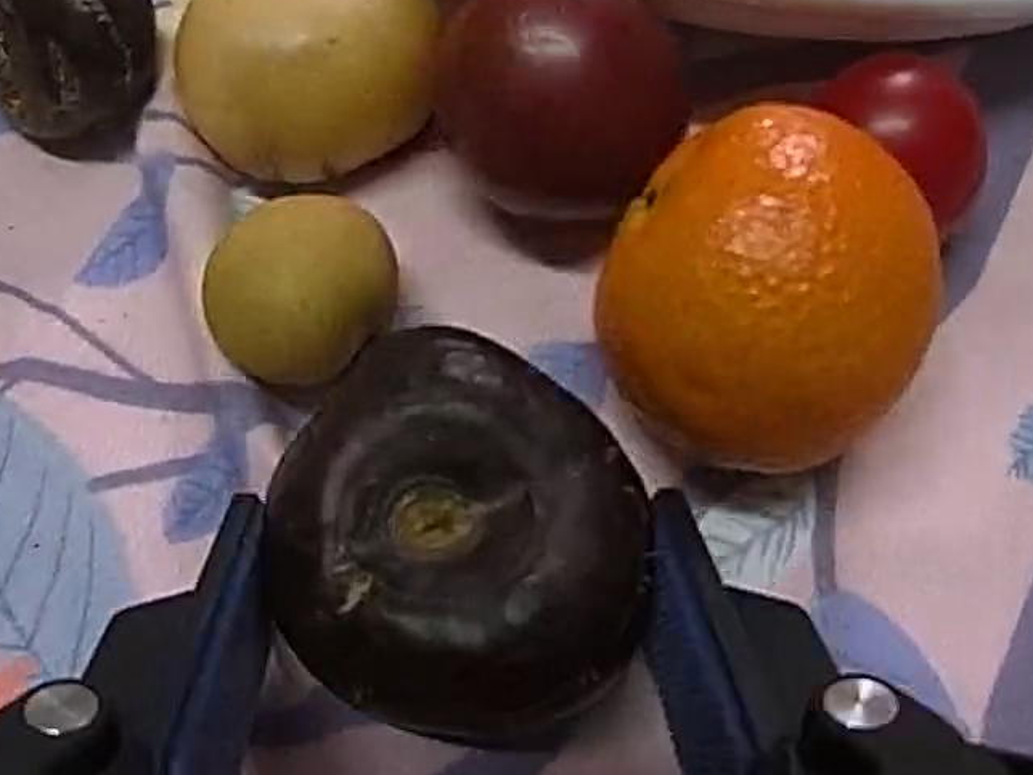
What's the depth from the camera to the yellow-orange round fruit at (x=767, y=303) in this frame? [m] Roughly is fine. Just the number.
0.11

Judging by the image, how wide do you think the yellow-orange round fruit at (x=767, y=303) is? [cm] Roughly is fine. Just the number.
4

